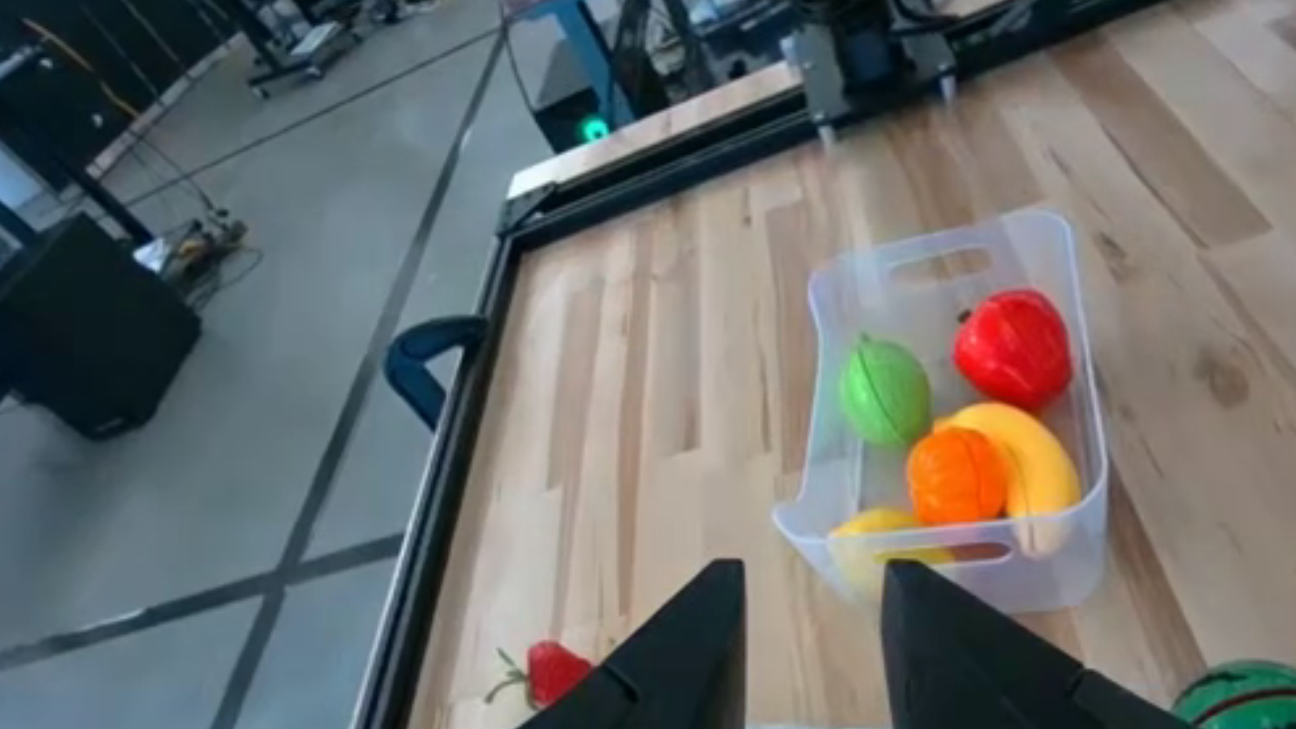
> Which side edge of the frame is the banana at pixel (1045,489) closest to: right or left?
Right.
> If you rotated the image a full 360 degrees, which side of the banana would the strawberry at pixel (554,659) be on, left or right?
Left.
> To widen the gap between the red fruit at pixel (1011,342) and the strawberry at pixel (554,659) by moving only the red fruit at pixel (1011,342), should it be shoved right or left in the image?
Right.
